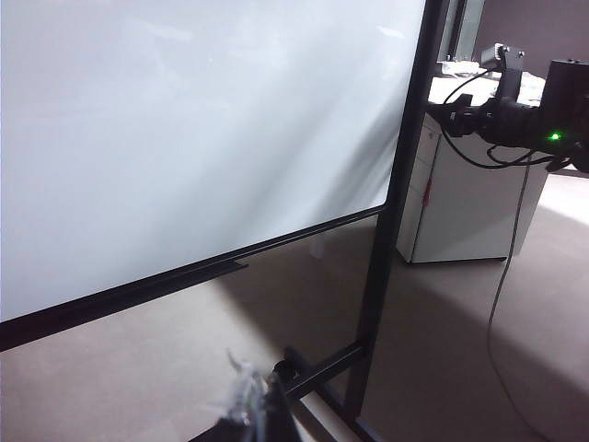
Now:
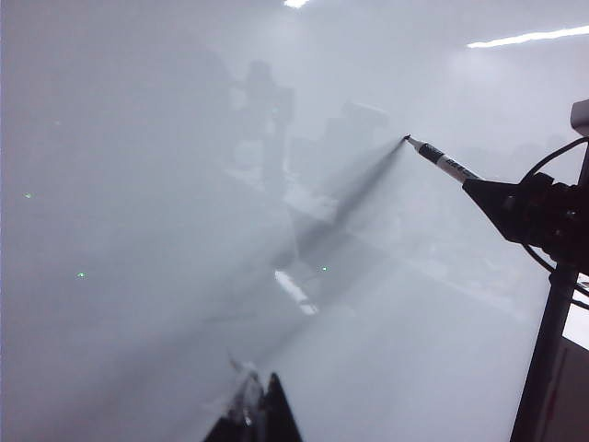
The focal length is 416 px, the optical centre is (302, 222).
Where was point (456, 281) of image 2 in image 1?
out of view
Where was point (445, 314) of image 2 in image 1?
out of view
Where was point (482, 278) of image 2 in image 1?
out of view
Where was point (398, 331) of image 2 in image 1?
out of view
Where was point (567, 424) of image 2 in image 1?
[440, 209]
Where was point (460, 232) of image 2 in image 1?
out of view
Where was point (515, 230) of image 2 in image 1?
out of view
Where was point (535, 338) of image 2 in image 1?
[413, 46]
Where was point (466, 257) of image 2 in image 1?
out of view
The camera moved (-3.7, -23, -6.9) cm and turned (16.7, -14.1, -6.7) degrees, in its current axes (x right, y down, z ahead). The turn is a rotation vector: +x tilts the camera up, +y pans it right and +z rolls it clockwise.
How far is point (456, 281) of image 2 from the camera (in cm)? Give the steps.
Match in image 1: out of view, so can't triangulate
Estimated depth ≈ 53.9 cm
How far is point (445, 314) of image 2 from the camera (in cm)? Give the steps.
Match in image 1: out of view, so can't triangulate
Estimated depth ≈ 54.3 cm
